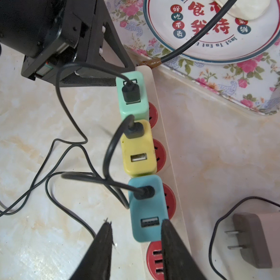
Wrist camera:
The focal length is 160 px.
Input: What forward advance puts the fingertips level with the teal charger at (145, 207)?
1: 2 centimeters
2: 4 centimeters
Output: 1: 2 centimeters
